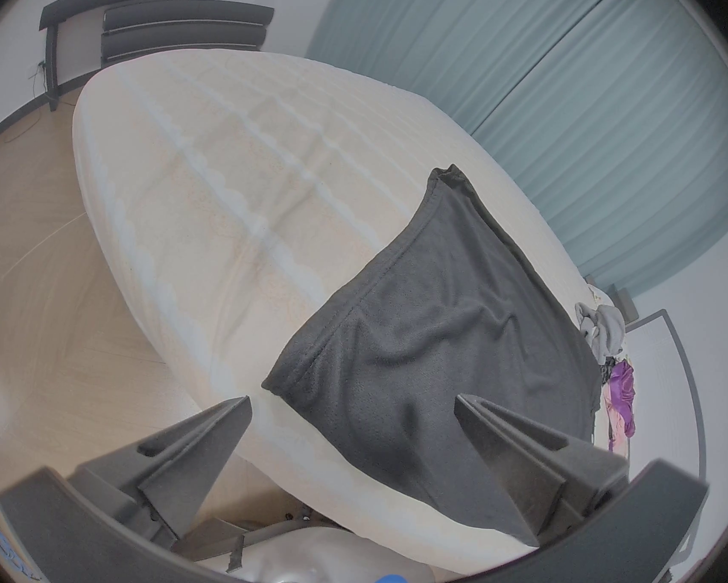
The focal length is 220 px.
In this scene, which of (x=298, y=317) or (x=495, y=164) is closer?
(x=298, y=317)

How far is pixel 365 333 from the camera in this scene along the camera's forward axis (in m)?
0.14

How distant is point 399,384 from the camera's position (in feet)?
0.43

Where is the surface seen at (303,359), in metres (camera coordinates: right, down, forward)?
(-0.032, 0.037, 0.114)

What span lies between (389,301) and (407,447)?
9.7 centimetres

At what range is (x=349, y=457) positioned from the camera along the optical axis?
101mm

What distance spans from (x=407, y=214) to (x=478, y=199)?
0.618 feet

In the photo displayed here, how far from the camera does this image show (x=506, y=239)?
339 millimetres

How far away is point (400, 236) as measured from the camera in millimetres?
208

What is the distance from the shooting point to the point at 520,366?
20.4 centimetres

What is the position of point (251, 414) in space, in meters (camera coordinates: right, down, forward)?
(-0.054, 0.060, 0.092)

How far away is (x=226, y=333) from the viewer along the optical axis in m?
0.10

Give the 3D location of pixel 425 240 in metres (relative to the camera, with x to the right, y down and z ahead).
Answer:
(0.063, -0.052, 0.223)

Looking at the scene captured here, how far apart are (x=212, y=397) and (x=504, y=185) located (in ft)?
3.19

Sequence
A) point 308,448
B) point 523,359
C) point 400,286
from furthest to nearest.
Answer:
point 523,359 > point 400,286 > point 308,448

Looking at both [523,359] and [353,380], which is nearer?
[353,380]

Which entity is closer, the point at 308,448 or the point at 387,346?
the point at 308,448

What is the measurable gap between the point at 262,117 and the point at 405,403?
308 mm

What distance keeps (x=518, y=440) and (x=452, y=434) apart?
9.6 centimetres

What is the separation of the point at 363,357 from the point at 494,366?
0.14 metres

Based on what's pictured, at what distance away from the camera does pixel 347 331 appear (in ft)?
0.44

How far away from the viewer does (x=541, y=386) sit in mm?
214

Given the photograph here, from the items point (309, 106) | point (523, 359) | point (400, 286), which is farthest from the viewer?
point (309, 106)
